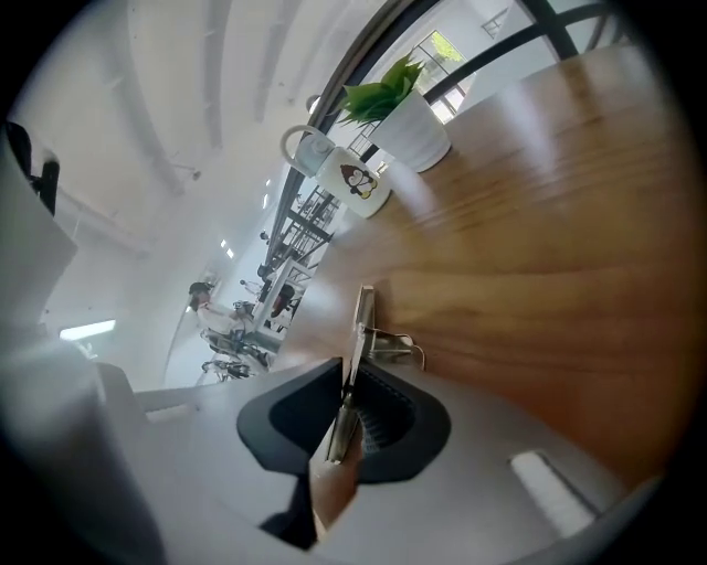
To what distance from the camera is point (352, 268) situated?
0.872ft

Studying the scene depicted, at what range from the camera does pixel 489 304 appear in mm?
82

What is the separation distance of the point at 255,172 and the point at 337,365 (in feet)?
15.536

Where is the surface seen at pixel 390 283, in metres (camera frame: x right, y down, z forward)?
(0.041, 0.007, 0.171)

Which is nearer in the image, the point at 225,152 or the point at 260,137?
the point at 225,152

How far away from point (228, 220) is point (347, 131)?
4.133 meters

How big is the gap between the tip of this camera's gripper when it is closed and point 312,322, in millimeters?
202

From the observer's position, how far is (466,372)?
75 millimetres

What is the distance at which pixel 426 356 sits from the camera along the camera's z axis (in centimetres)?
10.2

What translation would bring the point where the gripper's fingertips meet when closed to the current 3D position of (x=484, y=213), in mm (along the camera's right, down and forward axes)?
(115, -104, 3)

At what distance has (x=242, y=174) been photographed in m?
3.143

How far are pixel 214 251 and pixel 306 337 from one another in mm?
3974

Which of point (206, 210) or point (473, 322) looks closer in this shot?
point (473, 322)

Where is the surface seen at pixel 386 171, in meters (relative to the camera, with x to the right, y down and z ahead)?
(0.093, -0.280, 0.398)

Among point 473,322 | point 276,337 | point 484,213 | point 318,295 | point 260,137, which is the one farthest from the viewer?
point 260,137

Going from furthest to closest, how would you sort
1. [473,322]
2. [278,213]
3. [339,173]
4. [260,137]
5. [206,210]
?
1. [260,137]
2. [206,210]
3. [278,213]
4. [339,173]
5. [473,322]

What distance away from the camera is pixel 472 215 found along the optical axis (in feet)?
0.392

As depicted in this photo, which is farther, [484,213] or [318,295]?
[318,295]

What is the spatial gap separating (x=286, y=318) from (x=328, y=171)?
3.120 meters

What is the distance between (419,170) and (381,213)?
94mm

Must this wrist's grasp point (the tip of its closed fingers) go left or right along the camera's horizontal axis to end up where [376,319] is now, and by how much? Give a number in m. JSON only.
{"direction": "right", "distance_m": 0.032}

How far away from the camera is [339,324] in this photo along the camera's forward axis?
0.213 meters

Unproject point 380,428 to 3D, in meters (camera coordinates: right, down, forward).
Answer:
(0.016, 0.085, 0.073)

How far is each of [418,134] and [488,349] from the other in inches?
9.79

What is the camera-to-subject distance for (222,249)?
121.82 inches

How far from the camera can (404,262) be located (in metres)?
0.168

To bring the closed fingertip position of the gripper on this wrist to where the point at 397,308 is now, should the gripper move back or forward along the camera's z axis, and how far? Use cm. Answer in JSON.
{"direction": "forward", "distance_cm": 3.9}
